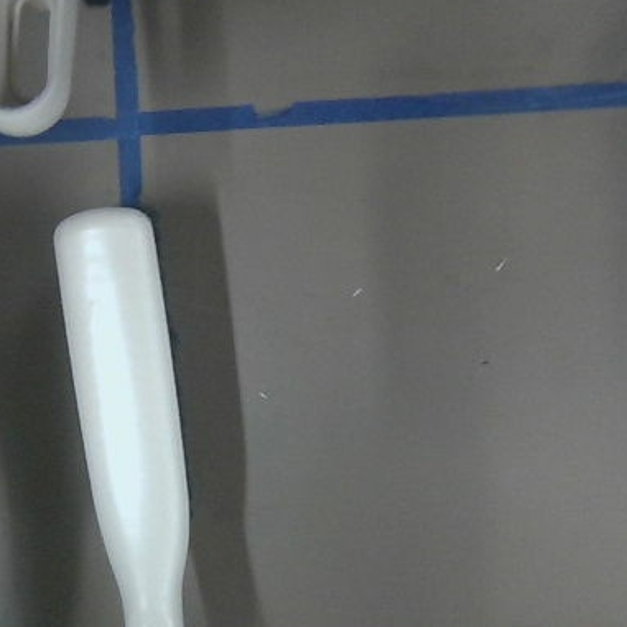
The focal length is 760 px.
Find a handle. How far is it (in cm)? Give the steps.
Pixel: (104, 246)
Opposite edges: (95, 497), (184, 484)
Size in pixels = sqrt((184 - 95)^2 + (497 - 484)^2) = 90 px
Real size: about 3.5 cm
Distance from the camera = focal length * real size / size in pixels = 760 * 3.5 / 90 = 29.6 cm
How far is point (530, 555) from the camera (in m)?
0.34
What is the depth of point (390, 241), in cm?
32.9
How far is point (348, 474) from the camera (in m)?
0.34
